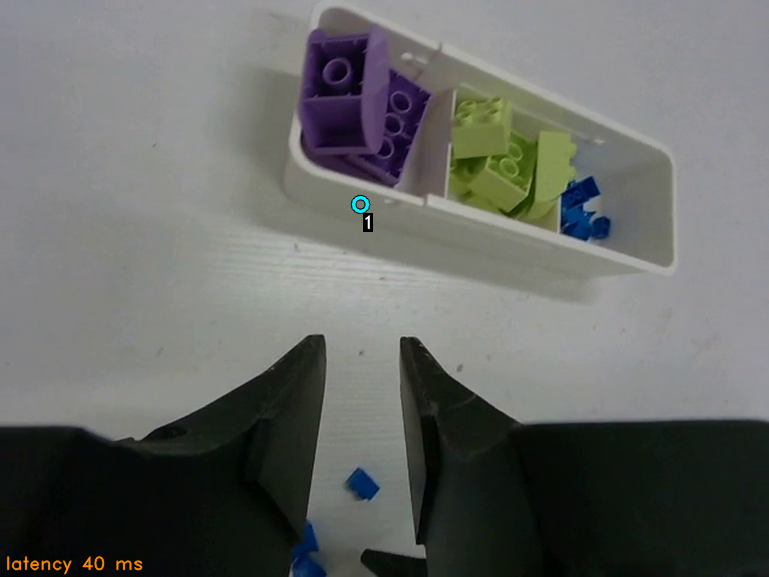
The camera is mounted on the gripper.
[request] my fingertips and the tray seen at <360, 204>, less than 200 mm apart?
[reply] yep
